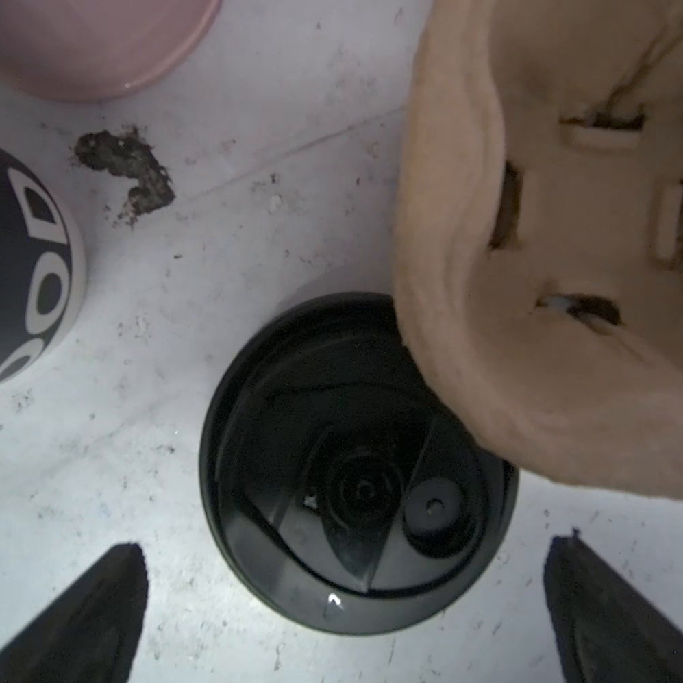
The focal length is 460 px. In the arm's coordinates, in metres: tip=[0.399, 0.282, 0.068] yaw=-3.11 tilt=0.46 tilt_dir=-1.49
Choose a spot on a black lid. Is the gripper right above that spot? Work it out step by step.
Black lid: at (357, 465)
Where the gripper would land: (339, 515)
Offset right in the image: about 0.004 m
Offset up in the image: about 0.012 m
Image right, in the arm's axes = (cos(yaw), sin(yaw)) = (cos(-3.11), sin(-3.11)) = (-1.000, -0.032)
Image up, in the arm's axes = (-sin(yaw), cos(yaw)) = (0.032, -1.000)
Move = offset right * image right + offset up * image up = 0.004 * (-1.000, -0.032) + 0.012 * (0.032, -1.000) = (-0.004, -0.012) m
New position = tip + move = (0.399, 0.282) + (-0.004, -0.012) = (0.395, 0.270) m
Distance to move = sqrt((-0.004)^2 + (-0.012)^2) = 0.013 m
Lined up (within 0.02 m)? 0.013 < 0.02, so yes
